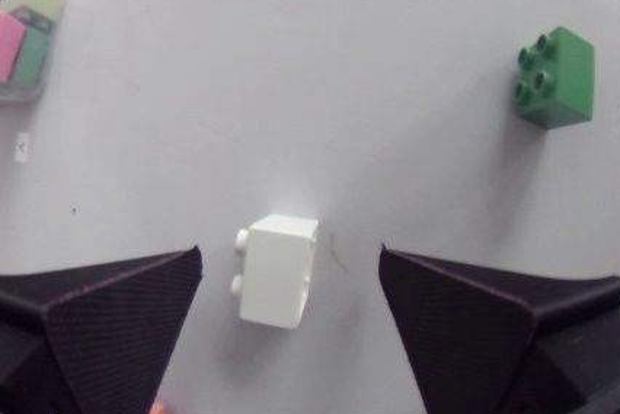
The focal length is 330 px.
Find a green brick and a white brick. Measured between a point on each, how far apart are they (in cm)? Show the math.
Green brick: at (556, 76), depth ≈ 8.2 cm
White brick: at (278, 271), depth ≈ 9.5 cm
Difference in the image plane ≈ 11.3 cm
Depth difference = 9.5 - 8.2 = 1.3 cm
Distance = √(difference in the image plane² + depth difference²) = √(11.3² + 1.3²) = 11.4 cm
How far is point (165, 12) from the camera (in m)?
0.136
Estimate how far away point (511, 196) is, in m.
0.113
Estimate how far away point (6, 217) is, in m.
0.155
